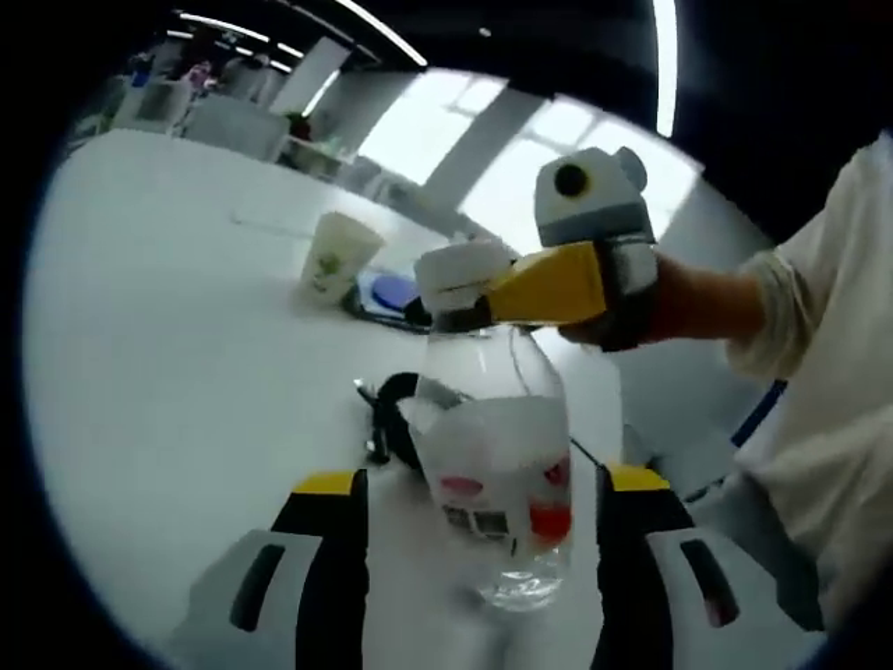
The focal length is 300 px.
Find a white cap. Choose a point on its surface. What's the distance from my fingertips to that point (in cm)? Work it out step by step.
Where the fingertips would meet: at (468, 459), depth ≈ 12.4 cm
White cap: at (454, 272), depth ≈ 8.6 cm
Ahead = object depth - fingertip depth = 8.6 - 12.4 = -3.8 cm
Right of the fingertips ≈ -0.3 cm
Down from the fingertips ≈ -7.2 cm
Distance = sqrt(ahead^2 + right^2 + down^2) = sqrt((-3.8)^2 + (-0.3)^2 + (-7.2)^2) = 8.1 cm
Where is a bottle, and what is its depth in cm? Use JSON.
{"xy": [489, 418], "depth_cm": 9.3}
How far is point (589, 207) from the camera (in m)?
0.158
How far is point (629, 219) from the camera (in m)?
0.148
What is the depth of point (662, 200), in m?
1.892
